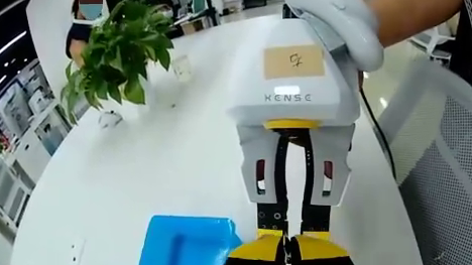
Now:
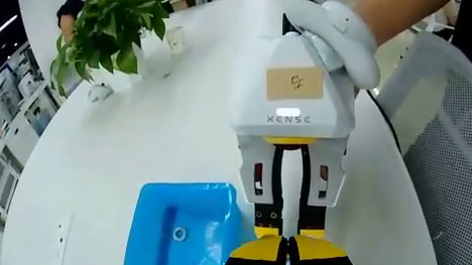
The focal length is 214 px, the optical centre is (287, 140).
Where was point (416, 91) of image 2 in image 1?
[413, 117]
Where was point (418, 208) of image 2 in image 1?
[412, 235]
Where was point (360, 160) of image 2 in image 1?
[356, 191]
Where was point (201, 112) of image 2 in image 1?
[206, 144]
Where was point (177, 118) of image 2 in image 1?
[183, 149]
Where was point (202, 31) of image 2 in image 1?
[207, 58]
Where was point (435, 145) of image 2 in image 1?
[431, 171]
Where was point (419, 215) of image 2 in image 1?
[413, 242]
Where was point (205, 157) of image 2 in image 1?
[209, 189]
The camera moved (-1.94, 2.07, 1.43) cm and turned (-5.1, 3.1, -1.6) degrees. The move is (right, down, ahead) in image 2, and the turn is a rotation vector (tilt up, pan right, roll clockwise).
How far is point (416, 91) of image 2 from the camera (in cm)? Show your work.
Same point in image 1: (413, 117)
Lens distortion: too large to triangulate
Depth by eye ≈ 30.1 cm
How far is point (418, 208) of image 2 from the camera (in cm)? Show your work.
Same point in image 1: (412, 235)
Lens distortion: too large to triangulate
Depth by eye ≈ 22.3 cm
